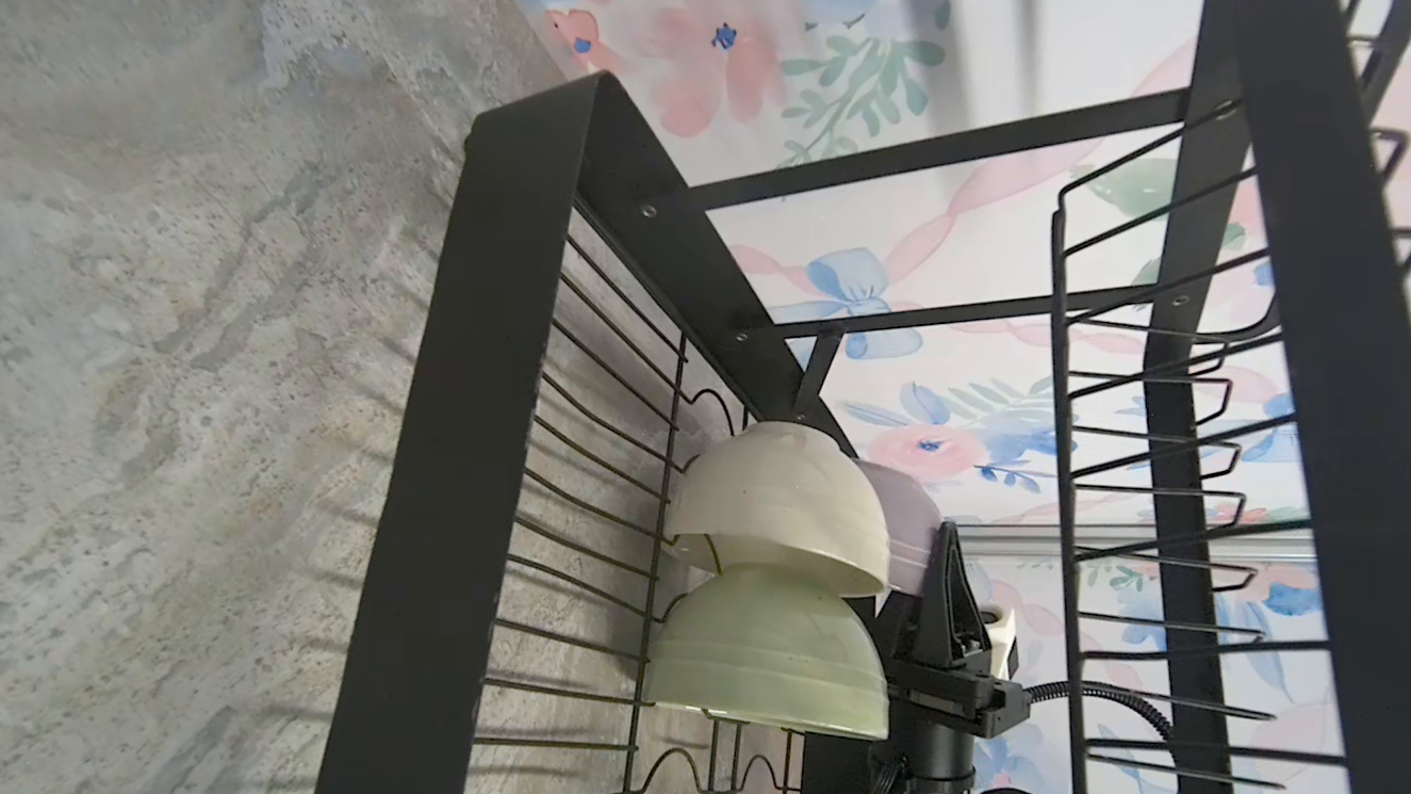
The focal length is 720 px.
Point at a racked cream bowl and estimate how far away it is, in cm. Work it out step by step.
Pixel: (778, 508)
Opposite edges: (679, 483), (888, 523)
Size in pixels = √((888 - 679)² + (523 - 483)²) = 213 px
Physical size ≈ 9.5 cm
Depth = focal length · physical size / size in pixels = 720 · 9.5 / 213 = 32.1 cm
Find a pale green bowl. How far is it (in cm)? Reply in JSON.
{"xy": [766, 659], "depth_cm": 28.6}
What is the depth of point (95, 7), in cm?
15.9
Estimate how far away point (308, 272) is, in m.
0.204
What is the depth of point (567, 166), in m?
0.212
